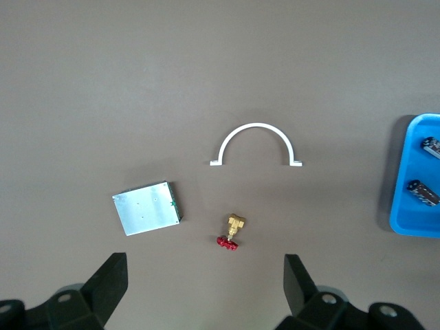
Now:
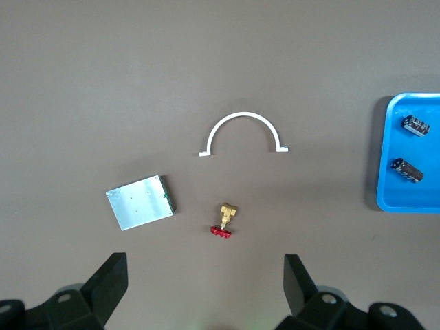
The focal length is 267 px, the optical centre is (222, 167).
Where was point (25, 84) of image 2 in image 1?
[37, 80]
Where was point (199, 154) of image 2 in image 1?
[210, 163]
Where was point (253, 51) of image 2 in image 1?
[272, 60]
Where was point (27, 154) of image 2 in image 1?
[35, 152]
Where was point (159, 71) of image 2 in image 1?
[174, 75]
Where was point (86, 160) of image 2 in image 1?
[94, 162]
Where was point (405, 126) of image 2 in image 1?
[425, 148]
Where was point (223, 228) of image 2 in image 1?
[229, 240]
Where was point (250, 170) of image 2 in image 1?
[261, 183]
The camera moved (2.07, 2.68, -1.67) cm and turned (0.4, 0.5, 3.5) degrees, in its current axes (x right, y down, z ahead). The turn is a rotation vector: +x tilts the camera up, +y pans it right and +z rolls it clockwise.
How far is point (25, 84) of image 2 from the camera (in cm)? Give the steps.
Match in image 1: (37, 80)
Lens distortion: small
With the camera's turn undone = (37, 80) rotated by (-0.4, -0.5, -3.5) degrees = (29, 93)
Disparity in y = 93 − 84 = 9 px, too small to triangulate
Estimated depth ≈ 60.5 cm
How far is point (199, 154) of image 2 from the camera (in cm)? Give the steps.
Match in image 1: (210, 163)
Lens distortion: small
With the camera's turn undone = (210, 163) rotated by (-0.4, -0.5, -3.5) degrees = (208, 166)
Disparity in y = 166 − 154 = 12 px
Pixels from centre = 166 − 167 = -1 px
Depth = (focal length × move down − pixels from centre × move ahead) / disparity = (267 × 2.68 − (-1) × (-1.67)) / 12 = (715.56 − 1.67) / 12 = 713.89 / 12 = 59.5 cm
